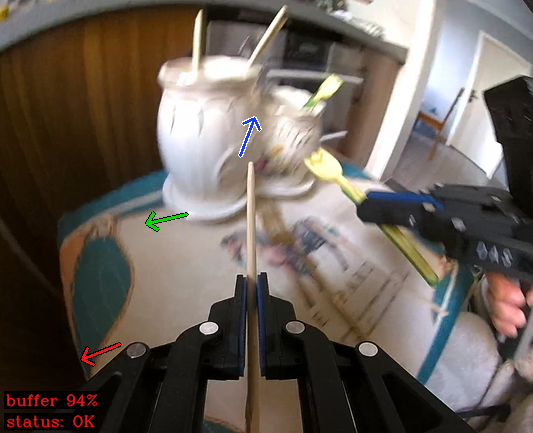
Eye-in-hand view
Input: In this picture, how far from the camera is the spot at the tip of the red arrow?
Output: 11.8 cm
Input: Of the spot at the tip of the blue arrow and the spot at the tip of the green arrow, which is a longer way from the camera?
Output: the spot at the tip of the green arrow
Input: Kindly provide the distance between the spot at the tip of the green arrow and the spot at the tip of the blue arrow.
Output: 15.2 cm
